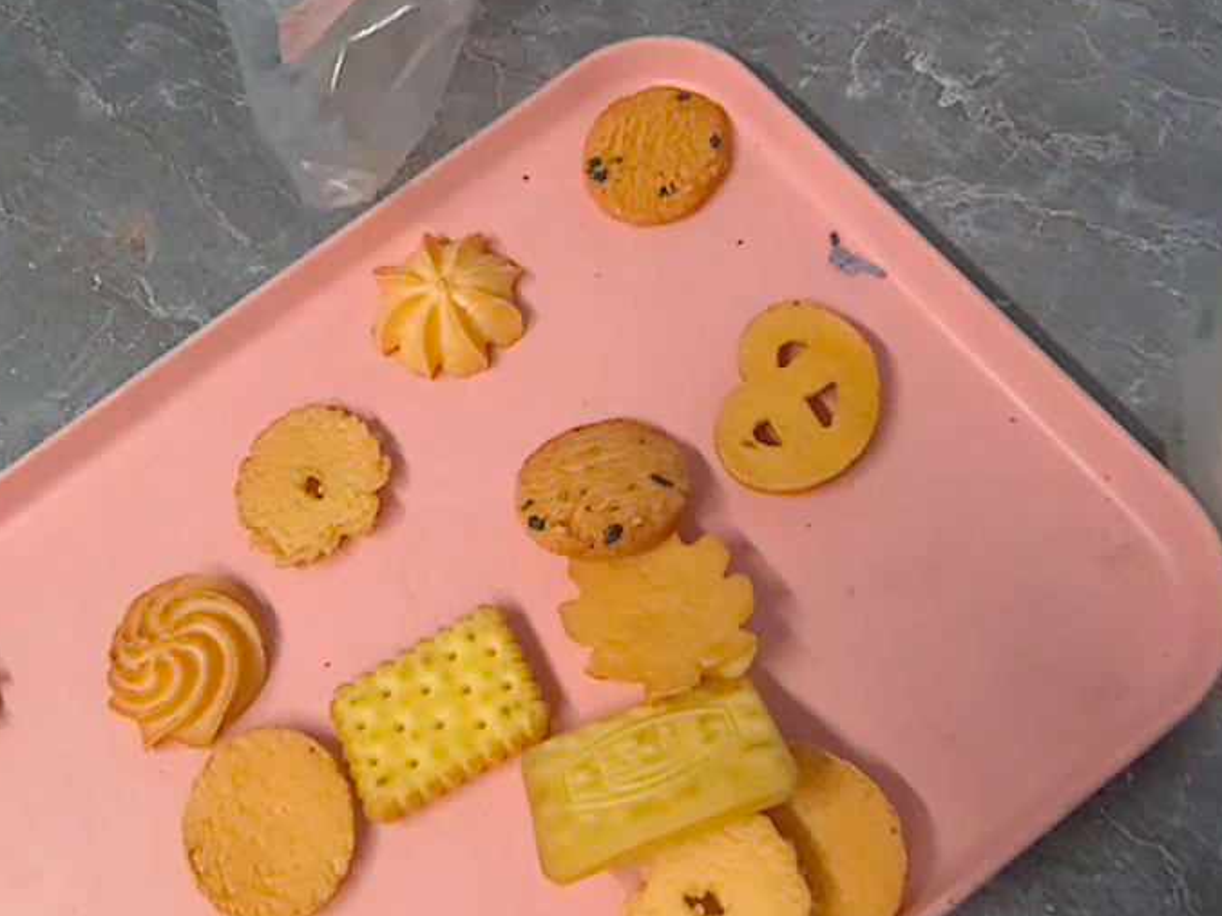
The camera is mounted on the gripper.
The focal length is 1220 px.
**Compared with the plain round cookie at (274, 797), does the swirled cookie at (189, 647) have more room between it and the photo's top edge?**
no

**Sorting by position in the frame with the lowest in the image listed first, which of the plain round cookie at (274, 797) or the swirled cookie at (189, 647) comes first?**
the plain round cookie

**Should the camera pan right to bring the plain round cookie at (274, 797) to the centre of the shot?**
no

